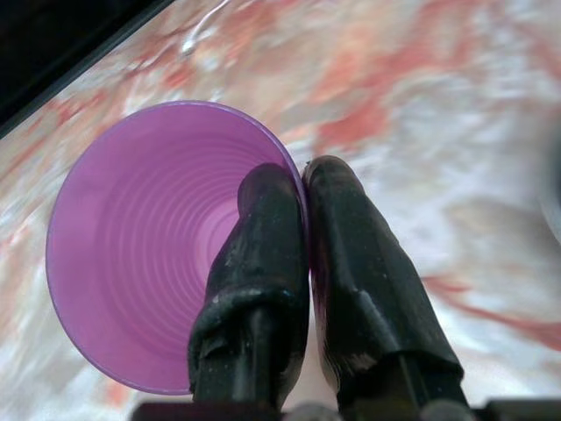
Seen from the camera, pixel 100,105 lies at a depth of 52.5 cm.
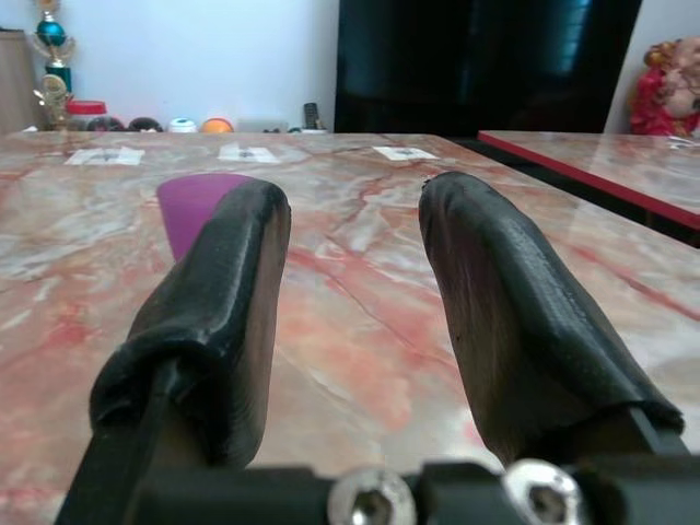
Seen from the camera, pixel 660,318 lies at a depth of 35.9 cm.
